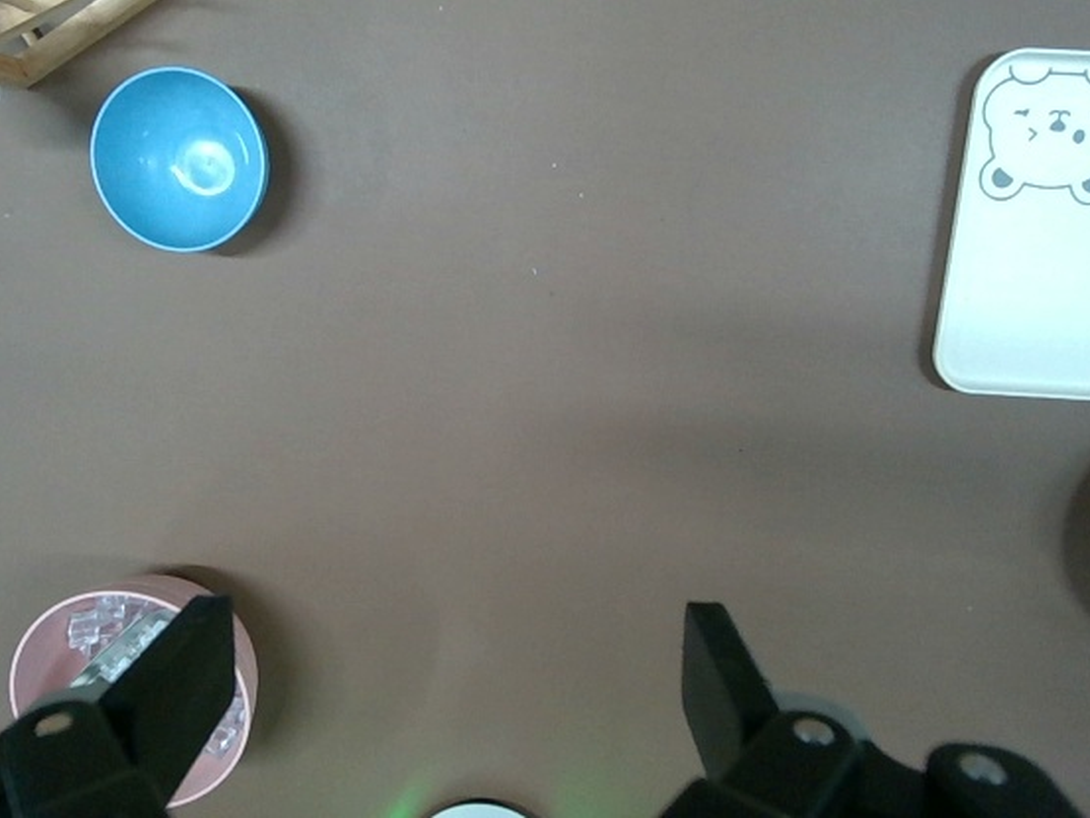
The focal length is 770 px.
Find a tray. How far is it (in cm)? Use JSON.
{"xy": [1035, 324], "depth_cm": 61.4}
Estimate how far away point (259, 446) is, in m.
0.666
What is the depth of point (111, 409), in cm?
66.7
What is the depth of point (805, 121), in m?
0.598
